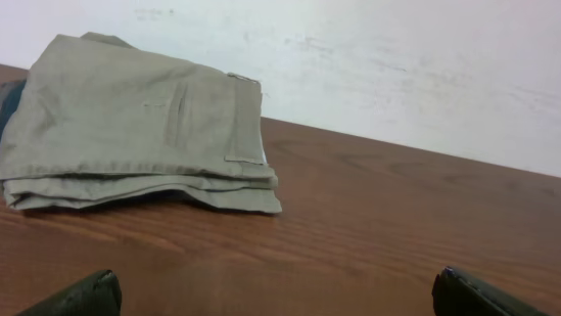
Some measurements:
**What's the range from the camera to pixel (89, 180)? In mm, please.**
About 300mm

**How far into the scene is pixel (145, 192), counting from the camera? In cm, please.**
About 32cm

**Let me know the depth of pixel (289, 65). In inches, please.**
About 23in

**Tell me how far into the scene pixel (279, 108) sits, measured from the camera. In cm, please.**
About 62cm

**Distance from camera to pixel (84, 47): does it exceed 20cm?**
Yes

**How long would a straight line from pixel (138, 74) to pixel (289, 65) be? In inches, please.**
About 10in

